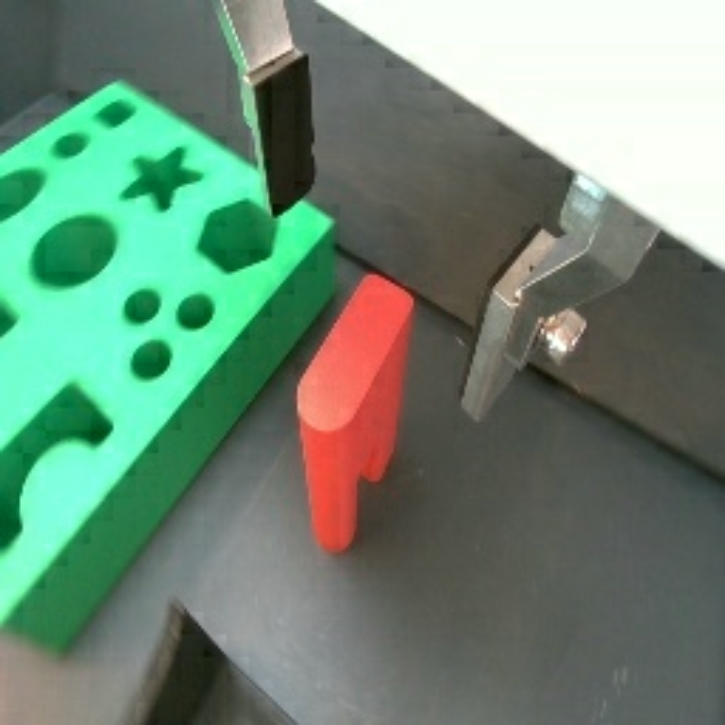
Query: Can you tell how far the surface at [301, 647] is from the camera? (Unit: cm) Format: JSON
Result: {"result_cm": 21.9}
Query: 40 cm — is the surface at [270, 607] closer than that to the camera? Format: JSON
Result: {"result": true}
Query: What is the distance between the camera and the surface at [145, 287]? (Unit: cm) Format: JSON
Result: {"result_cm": 25.9}
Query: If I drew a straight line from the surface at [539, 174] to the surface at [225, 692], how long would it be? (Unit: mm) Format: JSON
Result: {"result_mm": 278}
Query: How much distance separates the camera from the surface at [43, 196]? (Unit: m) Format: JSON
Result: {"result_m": 0.296}
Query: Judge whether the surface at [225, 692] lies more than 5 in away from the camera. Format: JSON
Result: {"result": true}
